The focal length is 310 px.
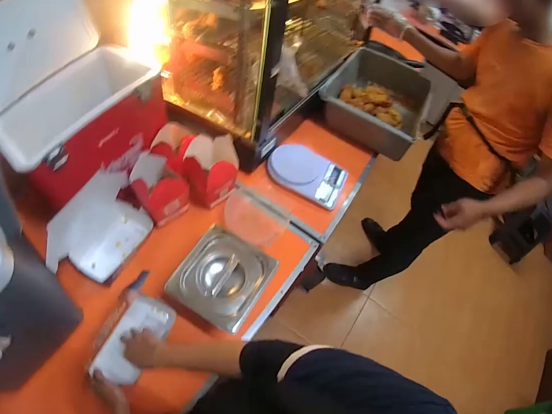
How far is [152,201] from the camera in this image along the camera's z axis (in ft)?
2.041

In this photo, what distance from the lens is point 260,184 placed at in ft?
2.670

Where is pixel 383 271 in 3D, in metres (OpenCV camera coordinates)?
(0.610, 0.331, 1.623)

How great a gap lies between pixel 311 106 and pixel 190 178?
1.612 feet

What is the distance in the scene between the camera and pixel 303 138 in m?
0.960

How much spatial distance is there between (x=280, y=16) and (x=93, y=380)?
2.482 feet

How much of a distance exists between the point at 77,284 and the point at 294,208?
1.839 ft

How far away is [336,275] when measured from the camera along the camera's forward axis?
1522mm

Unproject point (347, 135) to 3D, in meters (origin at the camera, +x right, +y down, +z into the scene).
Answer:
(0.256, -0.250, 1.039)

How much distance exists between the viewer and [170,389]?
56.6 centimetres

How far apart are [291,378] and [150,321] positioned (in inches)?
15.94

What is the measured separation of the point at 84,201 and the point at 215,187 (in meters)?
0.340

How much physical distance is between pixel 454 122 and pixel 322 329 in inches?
42.45

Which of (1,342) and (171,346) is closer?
(1,342)

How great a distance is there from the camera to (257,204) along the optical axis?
30.55 inches

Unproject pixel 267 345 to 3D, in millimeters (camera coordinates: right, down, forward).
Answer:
(-6, 188, 391)

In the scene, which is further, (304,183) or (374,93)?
(374,93)

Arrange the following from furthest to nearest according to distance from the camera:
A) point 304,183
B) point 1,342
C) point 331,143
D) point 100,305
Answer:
1. point 331,143
2. point 304,183
3. point 100,305
4. point 1,342

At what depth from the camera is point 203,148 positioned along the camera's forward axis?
2.438ft

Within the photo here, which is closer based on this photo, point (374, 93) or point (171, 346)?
point (171, 346)

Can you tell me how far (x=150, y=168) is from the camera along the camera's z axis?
64.3 centimetres

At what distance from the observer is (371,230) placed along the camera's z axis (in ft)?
5.665

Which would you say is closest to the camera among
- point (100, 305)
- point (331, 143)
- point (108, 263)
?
point (100, 305)
